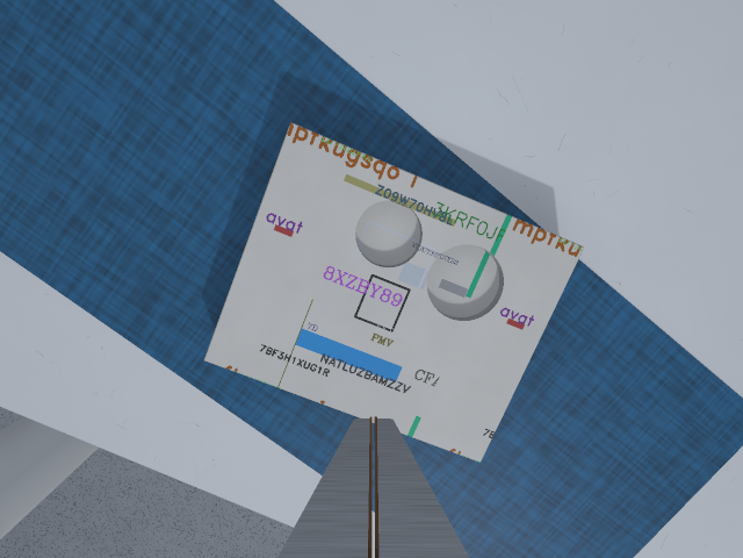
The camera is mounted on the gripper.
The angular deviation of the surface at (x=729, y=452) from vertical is 87 deg.
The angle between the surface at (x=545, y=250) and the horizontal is 0 deg.
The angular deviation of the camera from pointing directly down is 10 deg.
